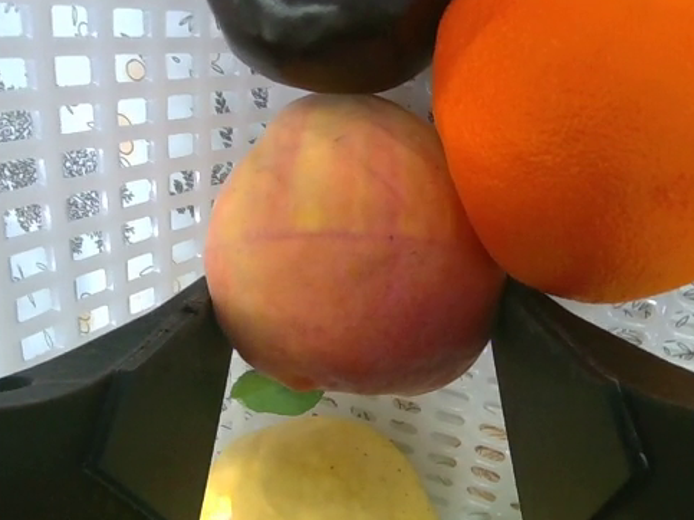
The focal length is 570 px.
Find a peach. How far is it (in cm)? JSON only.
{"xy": [355, 282], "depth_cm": 10.6}
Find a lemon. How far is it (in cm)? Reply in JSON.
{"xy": [313, 481], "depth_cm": 15.9}
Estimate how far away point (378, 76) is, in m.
0.122
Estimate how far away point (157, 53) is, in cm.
13.6
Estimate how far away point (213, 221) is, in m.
0.121
